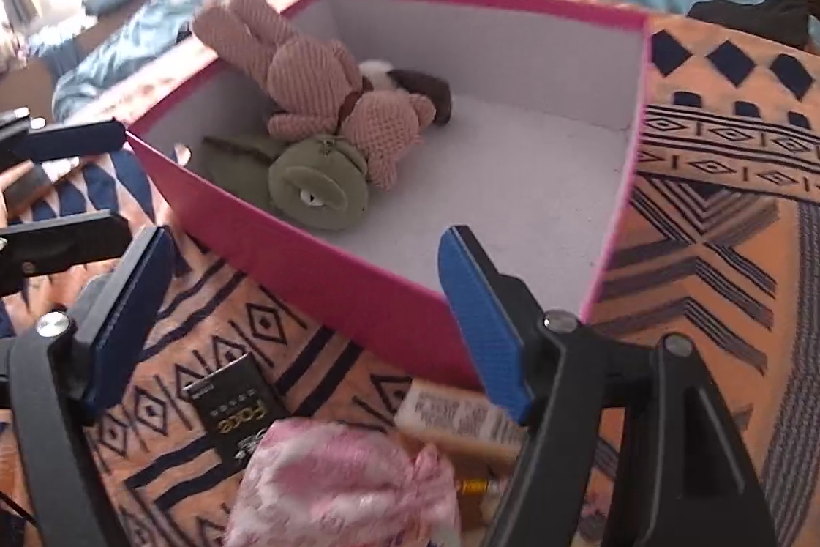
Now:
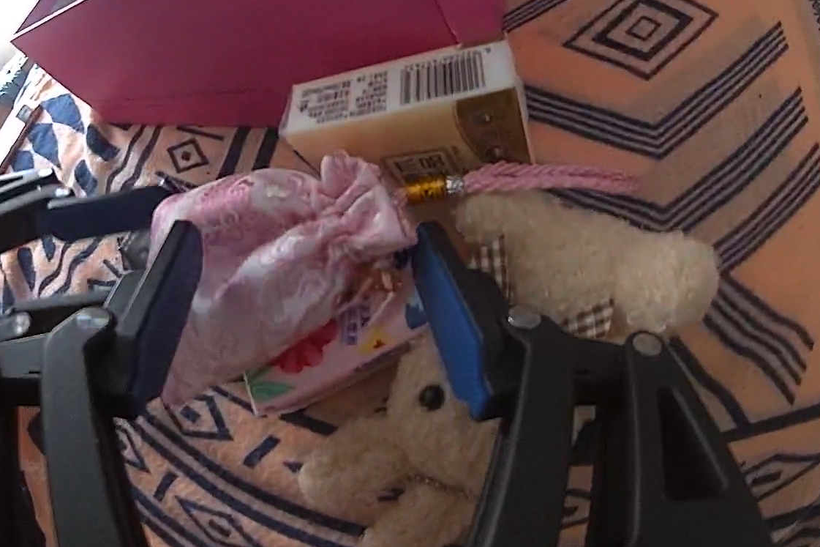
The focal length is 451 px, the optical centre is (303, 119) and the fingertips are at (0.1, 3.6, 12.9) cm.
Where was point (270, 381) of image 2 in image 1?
out of view
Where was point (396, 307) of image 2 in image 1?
[422, 543]
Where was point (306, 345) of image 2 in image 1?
[353, 545]
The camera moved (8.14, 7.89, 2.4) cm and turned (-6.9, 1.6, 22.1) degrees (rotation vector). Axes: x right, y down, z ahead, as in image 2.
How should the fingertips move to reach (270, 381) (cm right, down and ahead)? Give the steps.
Same point in image 1: out of view, so can't triangulate
Depth by eye ≈ 12.3 cm
Right of the camera ≈ -1.0 cm
Down from the camera ≈ 8.2 cm
Offset = (right, down, depth) - fingertips = (-1.0, 8.2, 12.3) - (0.1, 3.6, 12.9) = (-1.1, 4.6, -0.6) cm
Between the fingers? no
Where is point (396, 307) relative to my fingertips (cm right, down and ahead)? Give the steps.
Same point in image 1: (422, 543)
Lens distortion: too large to triangulate
Depth by eye ≈ 11.8 cm
Right of the camera ≈ 2.6 cm
Down from the camera ≈ 5.3 cm
Offset = (right, down, depth) - fingertips = (2.6, 5.3, 11.8) - (0.1, 3.6, 12.9) = (2.5, 1.7, -1.1) cm
Between the fingers? maybe
